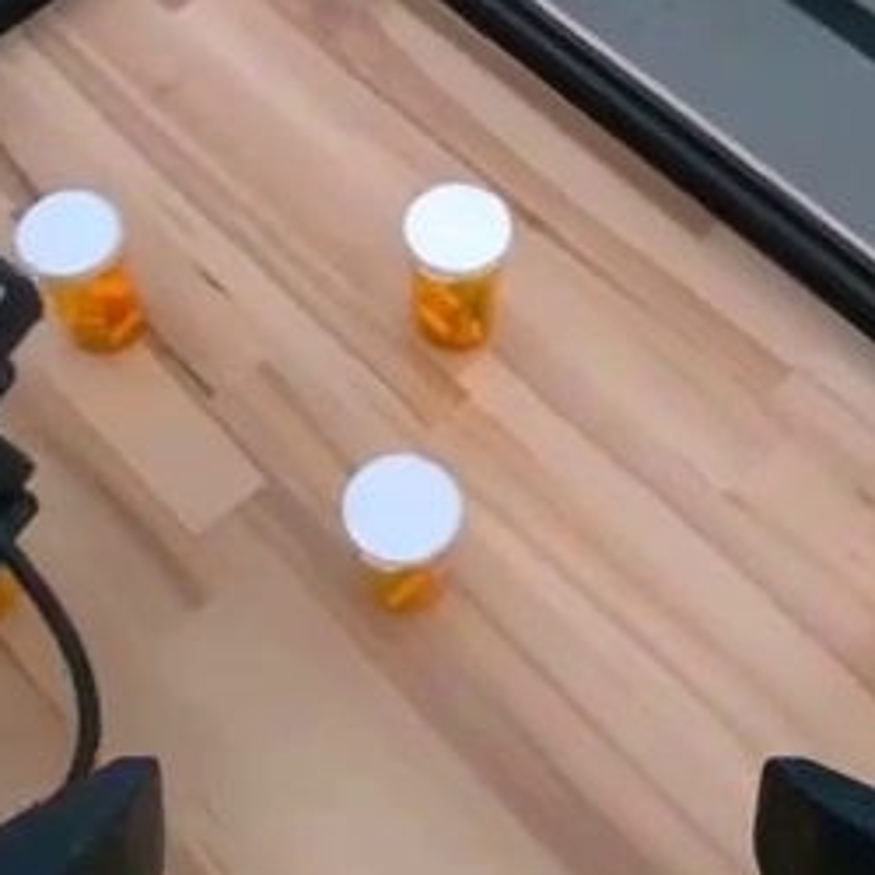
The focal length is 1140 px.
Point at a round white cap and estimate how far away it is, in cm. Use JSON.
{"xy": [456, 215], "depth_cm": 48.0}
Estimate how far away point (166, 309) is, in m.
0.55
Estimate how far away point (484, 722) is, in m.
0.47
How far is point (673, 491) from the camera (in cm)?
50.3
